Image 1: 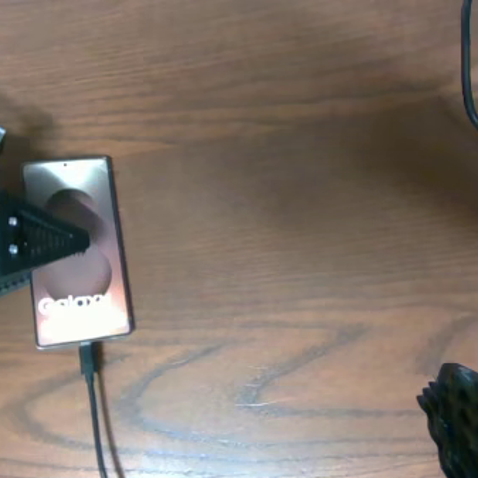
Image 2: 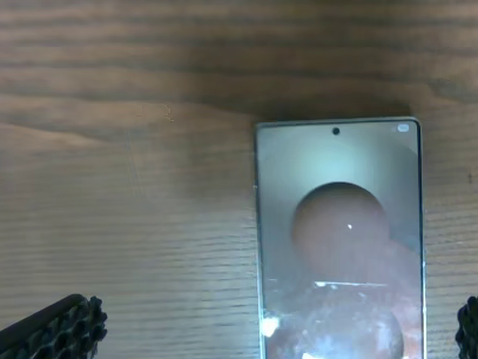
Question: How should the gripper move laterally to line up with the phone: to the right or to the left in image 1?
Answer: left

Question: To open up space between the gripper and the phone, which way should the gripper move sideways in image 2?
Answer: left

